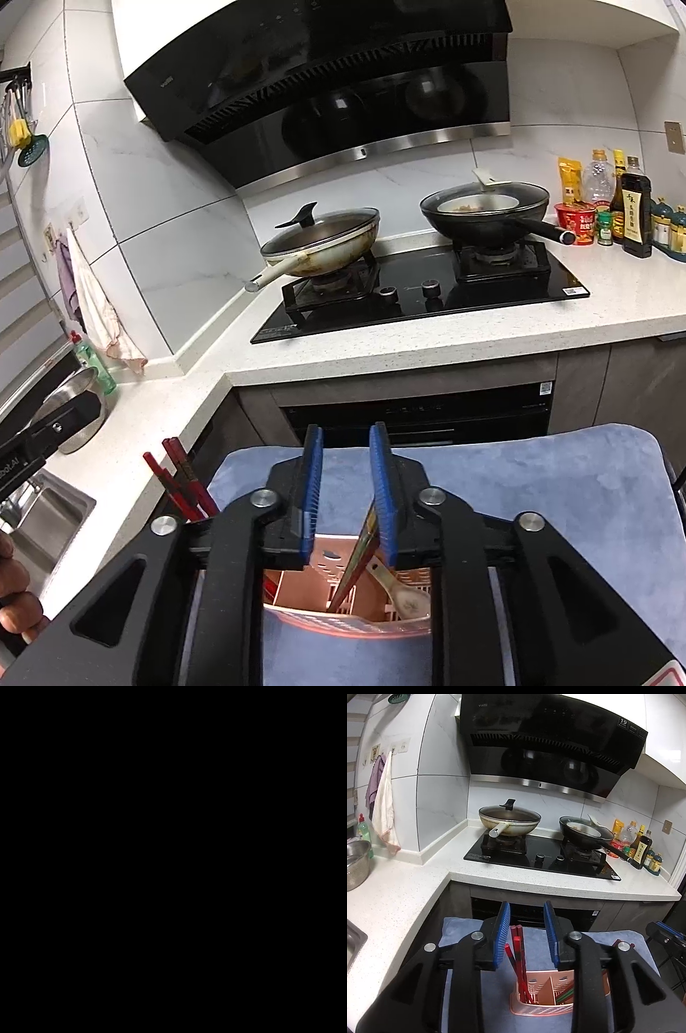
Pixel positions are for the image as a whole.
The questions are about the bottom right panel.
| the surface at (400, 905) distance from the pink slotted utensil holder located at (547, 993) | 44.7 centimetres |
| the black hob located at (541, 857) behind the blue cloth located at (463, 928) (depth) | 27.2 centimetres |
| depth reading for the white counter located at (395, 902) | 38.2 centimetres |
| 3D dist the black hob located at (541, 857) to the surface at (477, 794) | 64.8 centimetres |
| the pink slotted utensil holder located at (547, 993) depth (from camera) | 22.7 centimetres |
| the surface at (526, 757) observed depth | 74.2 centimetres |
